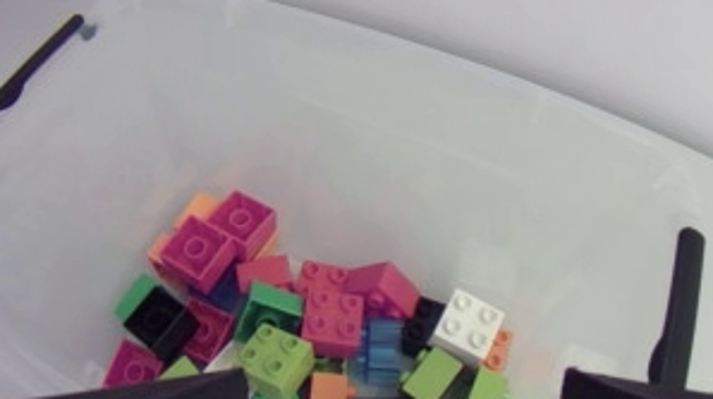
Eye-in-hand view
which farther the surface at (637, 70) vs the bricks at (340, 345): the surface at (637, 70)
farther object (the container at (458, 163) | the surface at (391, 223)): the surface at (391, 223)
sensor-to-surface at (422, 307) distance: 313 mm
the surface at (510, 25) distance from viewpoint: 443 mm
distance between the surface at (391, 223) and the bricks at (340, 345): 70 mm
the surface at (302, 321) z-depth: 284 mm
